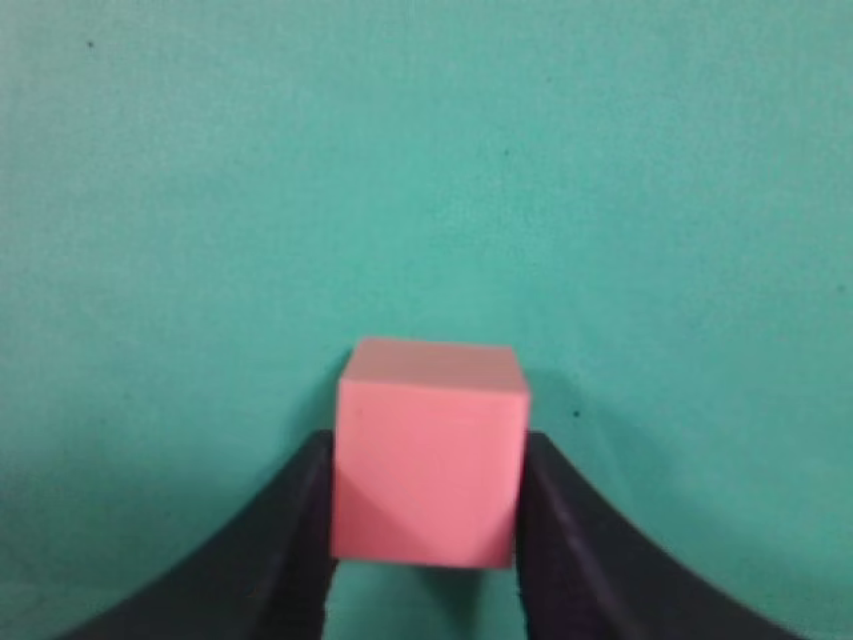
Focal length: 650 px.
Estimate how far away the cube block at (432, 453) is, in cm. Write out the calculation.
True span ~ 3.1 cm
Edges: (335, 446), (521, 460)
Apparent span = sqrt((521 - 335)**2 + (460 - 446)**2) = 187 px
Distance = focal length * true span / apparent span = 650 * 3.1 / 187 = 10.8 cm
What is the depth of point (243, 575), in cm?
7.3
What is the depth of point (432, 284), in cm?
14.9
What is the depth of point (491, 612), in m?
0.154
